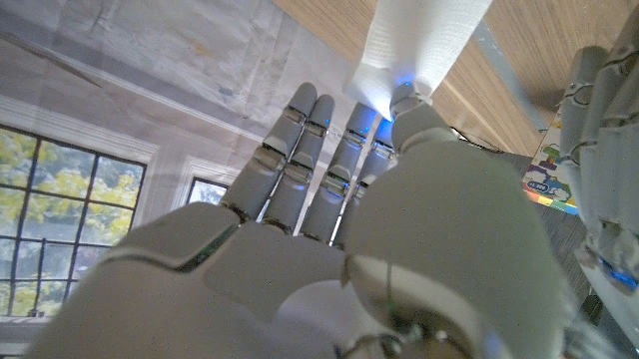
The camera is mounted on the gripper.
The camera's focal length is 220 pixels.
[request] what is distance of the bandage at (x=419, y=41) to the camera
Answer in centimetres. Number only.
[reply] 10.3
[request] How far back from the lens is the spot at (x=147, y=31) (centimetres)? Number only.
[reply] 29.7
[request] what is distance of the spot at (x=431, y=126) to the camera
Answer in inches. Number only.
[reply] 3.4
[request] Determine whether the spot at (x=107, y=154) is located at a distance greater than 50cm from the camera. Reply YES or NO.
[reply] NO.
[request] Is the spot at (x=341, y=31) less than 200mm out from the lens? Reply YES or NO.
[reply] NO.
